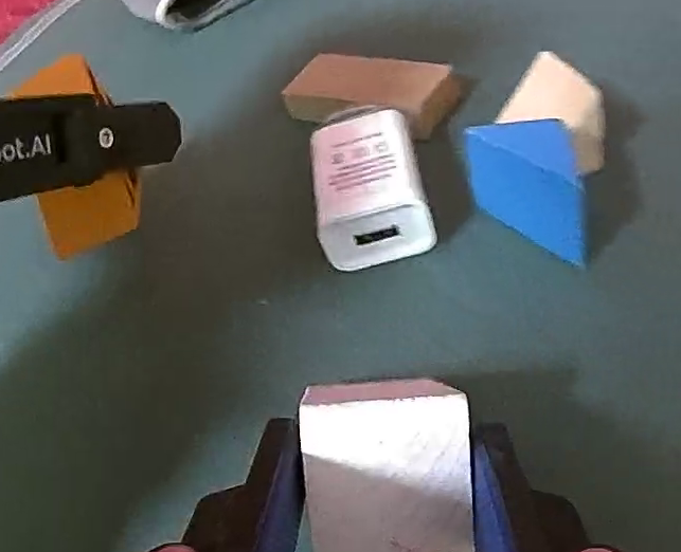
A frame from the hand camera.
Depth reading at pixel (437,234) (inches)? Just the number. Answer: 7.2
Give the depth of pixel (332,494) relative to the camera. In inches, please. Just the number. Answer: 4.2
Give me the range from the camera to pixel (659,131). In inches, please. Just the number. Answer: 7.4
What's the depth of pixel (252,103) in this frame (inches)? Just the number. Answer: 10.3
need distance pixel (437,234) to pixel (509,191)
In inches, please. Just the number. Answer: 1.0
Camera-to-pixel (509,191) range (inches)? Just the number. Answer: 6.5
